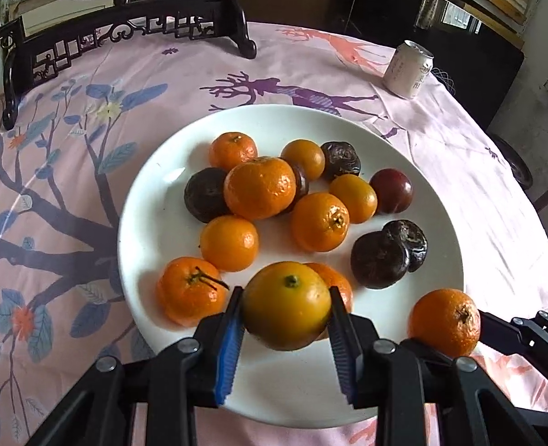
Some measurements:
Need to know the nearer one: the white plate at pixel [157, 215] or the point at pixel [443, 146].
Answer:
the white plate
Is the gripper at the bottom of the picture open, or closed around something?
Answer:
Closed around a round orange fruit
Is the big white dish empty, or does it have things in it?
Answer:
It has several fruits in it
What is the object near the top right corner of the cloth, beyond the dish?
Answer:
It looks like a small silvery-white can or cylindrical container.
